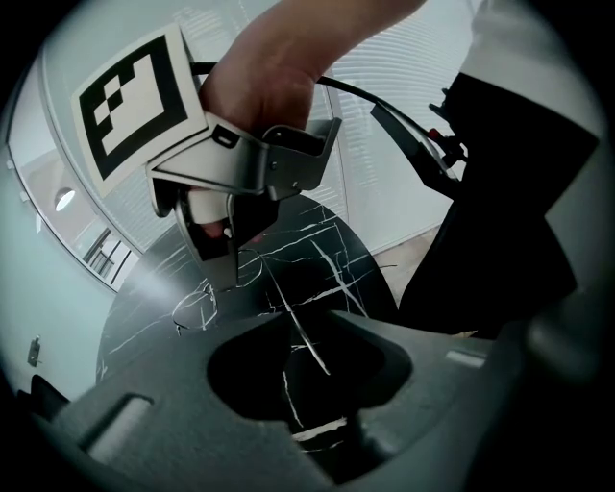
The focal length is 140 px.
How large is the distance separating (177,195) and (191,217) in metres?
0.020

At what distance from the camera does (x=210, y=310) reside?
16.8 centimetres

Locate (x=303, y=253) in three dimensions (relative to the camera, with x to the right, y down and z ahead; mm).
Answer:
(-5, 14, 192)

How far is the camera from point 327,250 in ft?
0.605

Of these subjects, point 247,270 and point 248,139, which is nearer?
point 248,139

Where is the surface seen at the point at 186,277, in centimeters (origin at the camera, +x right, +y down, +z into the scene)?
(-22.6, 6.5, 22.5)

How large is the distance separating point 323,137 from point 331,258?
0.423ft

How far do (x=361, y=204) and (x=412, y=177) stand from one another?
0.356 metres

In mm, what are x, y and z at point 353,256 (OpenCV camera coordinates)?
(56, 16, 169)

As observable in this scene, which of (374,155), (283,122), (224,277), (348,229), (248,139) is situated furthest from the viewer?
(374,155)

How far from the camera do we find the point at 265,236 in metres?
0.234

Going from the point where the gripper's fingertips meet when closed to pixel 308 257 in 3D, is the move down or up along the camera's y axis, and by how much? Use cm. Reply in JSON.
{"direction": "up", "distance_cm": 3.5}

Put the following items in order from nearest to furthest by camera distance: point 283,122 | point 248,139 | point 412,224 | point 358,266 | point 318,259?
point 248,139, point 283,122, point 358,266, point 318,259, point 412,224

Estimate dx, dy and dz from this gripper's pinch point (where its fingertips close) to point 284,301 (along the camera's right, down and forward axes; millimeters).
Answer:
(-32, 12, 44)

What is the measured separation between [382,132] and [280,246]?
643 millimetres

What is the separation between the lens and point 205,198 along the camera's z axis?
0.092 metres

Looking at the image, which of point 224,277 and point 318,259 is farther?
point 318,259

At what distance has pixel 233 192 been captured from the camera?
0.262 feet

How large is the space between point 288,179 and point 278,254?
11.6cm

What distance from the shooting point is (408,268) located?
0.963 metres

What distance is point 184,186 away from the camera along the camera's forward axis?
7.9 centimetres

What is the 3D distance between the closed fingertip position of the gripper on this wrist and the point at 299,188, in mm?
102

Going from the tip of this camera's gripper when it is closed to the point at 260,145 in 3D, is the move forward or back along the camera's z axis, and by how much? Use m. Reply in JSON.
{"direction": "back", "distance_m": 0.033}

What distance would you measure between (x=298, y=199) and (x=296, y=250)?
0.419 feet

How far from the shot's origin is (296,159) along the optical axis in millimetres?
107

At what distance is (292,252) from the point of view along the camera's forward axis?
0.198 metres

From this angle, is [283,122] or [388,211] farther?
[388,211]
